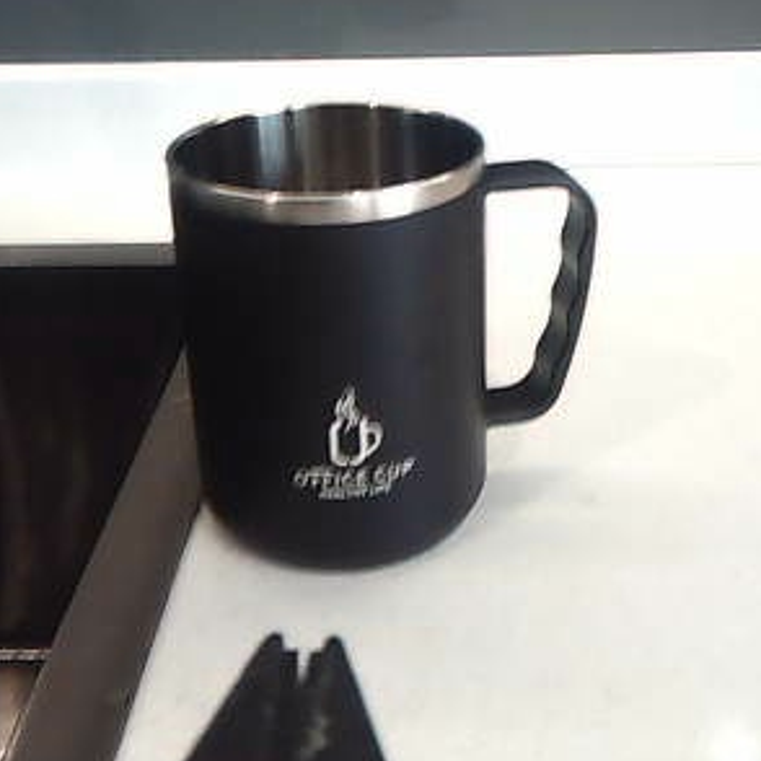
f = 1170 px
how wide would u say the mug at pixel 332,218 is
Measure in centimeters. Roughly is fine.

approximately 11 centimeters

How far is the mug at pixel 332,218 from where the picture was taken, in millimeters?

approximately 274 millimeters

